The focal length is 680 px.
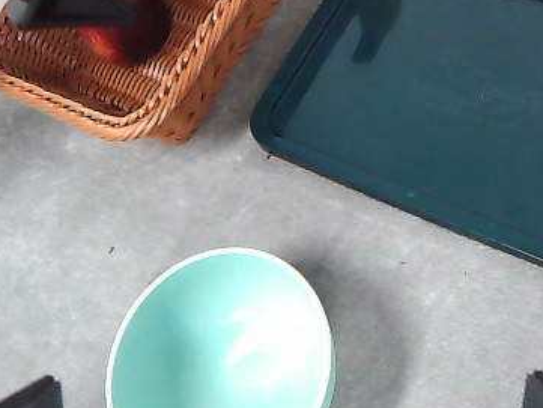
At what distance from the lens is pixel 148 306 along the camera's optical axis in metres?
0.346

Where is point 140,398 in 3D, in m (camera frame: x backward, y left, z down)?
(-0.345, 0.067, 0.099)

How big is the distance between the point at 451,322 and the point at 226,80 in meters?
0.237

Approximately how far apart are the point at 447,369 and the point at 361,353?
0.046 metres

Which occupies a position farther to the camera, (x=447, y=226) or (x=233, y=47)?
(x=233, y=47)

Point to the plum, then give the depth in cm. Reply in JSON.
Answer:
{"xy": [145, 32], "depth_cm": 49.0}

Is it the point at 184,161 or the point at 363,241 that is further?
the point at 184,161

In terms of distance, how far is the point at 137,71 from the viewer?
509 millimetres

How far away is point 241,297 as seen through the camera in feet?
1.208

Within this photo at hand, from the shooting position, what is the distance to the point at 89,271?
1.493ft

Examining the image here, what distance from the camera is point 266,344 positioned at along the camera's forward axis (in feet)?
1.254

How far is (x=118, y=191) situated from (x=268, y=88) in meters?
0.127

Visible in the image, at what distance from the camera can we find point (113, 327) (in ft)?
1.404

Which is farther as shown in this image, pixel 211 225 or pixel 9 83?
pixel 9 83

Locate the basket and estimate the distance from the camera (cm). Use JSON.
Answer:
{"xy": [124, 100], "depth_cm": 50.2}

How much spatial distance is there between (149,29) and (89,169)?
0.357ft

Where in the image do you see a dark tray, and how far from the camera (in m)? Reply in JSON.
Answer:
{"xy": [522, 116], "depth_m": 0.377}

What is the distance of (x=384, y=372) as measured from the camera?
348 millimetres

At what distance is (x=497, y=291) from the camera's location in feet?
1.124

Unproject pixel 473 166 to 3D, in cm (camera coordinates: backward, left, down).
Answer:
(-37.5, -11.2, -2.1)
